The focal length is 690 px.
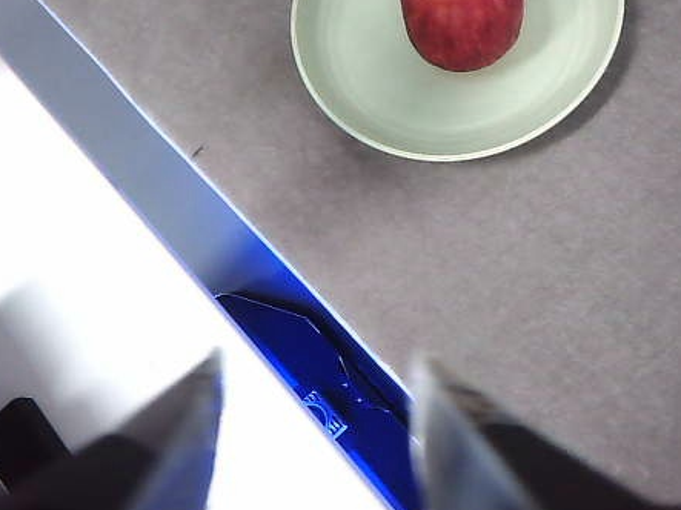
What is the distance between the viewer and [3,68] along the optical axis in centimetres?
49.5

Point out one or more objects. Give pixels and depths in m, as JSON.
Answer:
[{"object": "white platform", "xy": [3, 223], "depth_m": 0.460}]

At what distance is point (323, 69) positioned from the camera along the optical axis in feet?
1.478

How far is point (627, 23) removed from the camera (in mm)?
422

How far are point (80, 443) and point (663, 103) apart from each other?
40.0 centimetres

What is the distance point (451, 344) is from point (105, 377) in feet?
0.693

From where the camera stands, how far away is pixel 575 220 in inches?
15.87

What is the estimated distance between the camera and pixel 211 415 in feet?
0.391

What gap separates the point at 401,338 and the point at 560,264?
0.326ft

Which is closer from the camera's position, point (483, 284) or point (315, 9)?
point (483, 284)

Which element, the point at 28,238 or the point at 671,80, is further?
the point at 28,238

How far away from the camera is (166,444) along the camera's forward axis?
0.096 metres

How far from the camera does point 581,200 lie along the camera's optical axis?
1.328ft

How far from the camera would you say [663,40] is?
41.6 cm

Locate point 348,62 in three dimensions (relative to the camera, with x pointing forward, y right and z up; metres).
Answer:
(0.451, 0.005, 0.127)

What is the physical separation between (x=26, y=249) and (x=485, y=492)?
0.424 m

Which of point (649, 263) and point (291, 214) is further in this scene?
point (291, 214)

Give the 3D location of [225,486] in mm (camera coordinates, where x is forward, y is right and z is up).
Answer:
(400, -66, -133)
